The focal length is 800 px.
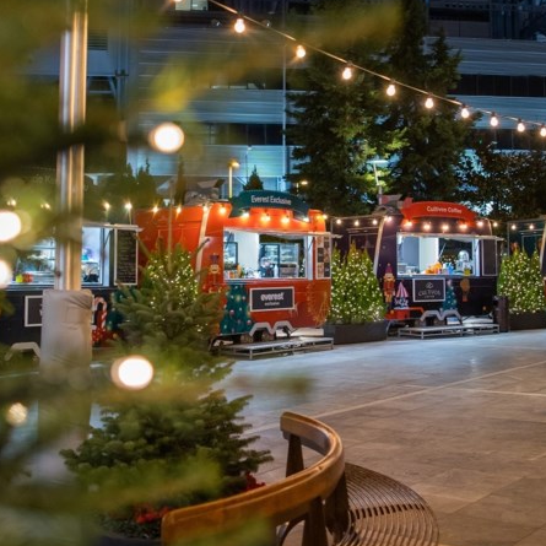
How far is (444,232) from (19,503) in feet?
72.5

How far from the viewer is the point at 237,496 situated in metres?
2.99

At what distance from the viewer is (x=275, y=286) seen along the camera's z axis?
56.2 ft

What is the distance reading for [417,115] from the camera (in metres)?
32.3

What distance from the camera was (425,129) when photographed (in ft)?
106

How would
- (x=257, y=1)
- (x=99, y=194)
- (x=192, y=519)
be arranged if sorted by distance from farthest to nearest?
(x=257, y=1) > (x=192, y=519) > (x=99, y=194)

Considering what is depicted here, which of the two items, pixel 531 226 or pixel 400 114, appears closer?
pixel 531 226

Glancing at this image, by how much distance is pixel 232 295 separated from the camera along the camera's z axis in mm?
16029

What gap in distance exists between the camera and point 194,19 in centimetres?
3750

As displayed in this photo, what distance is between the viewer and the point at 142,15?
1.07m

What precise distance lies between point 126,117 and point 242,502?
2.24m

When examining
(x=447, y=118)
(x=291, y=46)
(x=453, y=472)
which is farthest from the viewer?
(x=447, y=118)

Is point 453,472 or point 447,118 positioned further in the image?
point 447,118

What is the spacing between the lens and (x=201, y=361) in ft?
12.1

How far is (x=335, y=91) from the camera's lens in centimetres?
2995

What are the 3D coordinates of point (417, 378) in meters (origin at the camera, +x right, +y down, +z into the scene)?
(2.26, 1.64, 12.44)

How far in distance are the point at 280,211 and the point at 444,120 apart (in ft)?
55.0

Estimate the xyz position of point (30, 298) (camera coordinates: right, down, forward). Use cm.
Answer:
(-391, 41, 1297)

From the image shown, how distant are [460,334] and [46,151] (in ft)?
67.2

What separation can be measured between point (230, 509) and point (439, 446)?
5.20 metres

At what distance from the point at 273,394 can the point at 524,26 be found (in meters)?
59.4

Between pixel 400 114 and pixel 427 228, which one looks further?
pixel 400 114

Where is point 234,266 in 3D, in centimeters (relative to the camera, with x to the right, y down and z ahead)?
(-81, -13, 1706)
